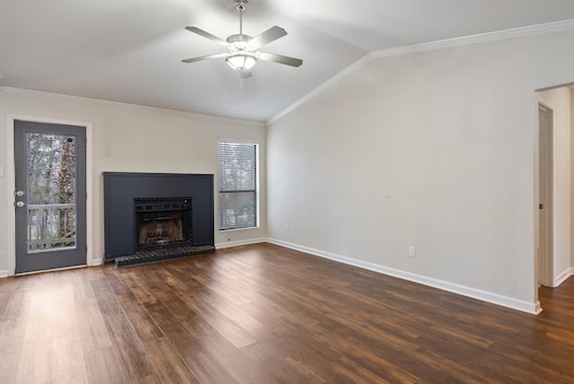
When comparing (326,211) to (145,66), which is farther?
(326,211)

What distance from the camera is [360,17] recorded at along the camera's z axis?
3177 mm

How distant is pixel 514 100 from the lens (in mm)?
3165

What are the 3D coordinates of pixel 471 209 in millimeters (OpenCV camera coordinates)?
(2035, 189, 3484)

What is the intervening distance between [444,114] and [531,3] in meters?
1.25

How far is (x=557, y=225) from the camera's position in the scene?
395 cm

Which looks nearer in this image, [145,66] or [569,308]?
[569,308]

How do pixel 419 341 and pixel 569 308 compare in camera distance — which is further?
pixel 569 308

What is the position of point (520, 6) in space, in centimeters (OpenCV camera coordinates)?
(201, -159, 271)

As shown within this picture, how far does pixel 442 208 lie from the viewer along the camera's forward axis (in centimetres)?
373

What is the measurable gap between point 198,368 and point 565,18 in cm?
416

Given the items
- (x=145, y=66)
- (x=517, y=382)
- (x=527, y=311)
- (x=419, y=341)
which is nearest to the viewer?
(x=517, y=382)

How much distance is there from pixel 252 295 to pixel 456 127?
3007 millimetres

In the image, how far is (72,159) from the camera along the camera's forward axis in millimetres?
4545

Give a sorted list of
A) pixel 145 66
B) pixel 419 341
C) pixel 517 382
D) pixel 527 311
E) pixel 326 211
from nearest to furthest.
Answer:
1. pixel 517 382
2. pixel 419 341
3. pixel 527 311
4. pixel 145 66
5. pixel 326 211

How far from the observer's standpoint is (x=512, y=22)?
2960 mm

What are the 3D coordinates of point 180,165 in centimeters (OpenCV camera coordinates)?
(-193, -49, 552)

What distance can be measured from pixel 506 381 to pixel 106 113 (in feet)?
18.4

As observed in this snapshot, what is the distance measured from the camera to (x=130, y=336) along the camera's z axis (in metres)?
2.54

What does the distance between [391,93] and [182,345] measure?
150 inches

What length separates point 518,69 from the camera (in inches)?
123

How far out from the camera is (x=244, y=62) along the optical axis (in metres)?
2.85

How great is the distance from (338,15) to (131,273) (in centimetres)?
417
